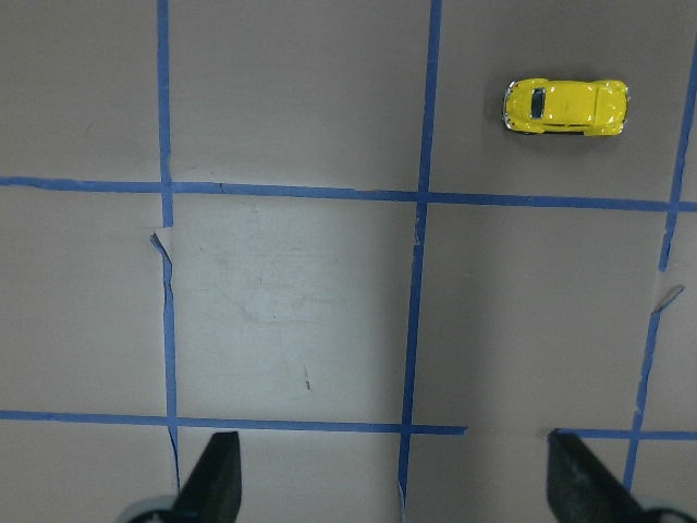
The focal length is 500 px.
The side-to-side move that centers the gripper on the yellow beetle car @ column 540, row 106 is 15 centimeters to the right.
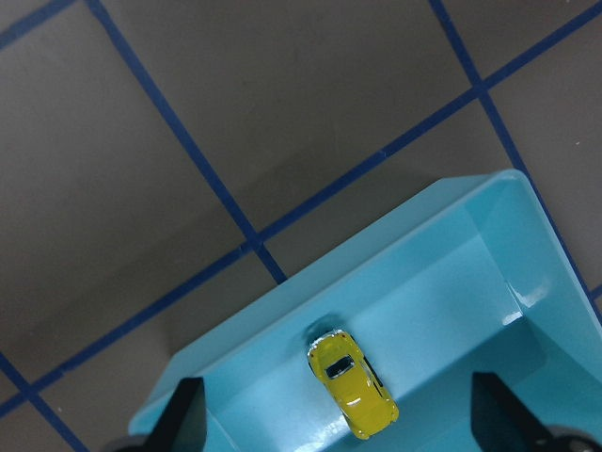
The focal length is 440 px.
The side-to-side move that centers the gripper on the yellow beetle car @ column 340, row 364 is 2 centimeters to the right.
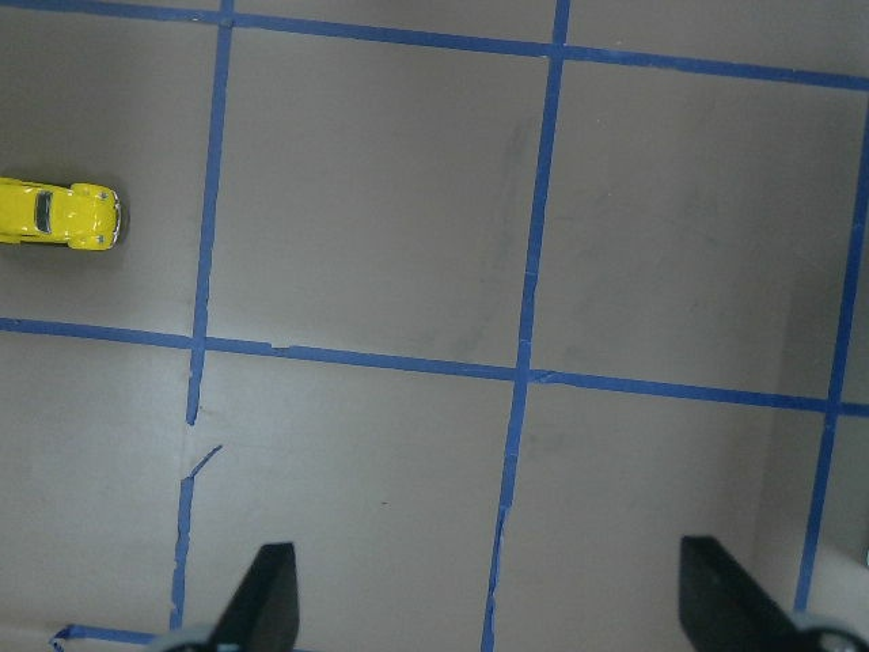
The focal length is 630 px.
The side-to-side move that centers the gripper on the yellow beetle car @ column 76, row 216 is 27 centimeters to the left.
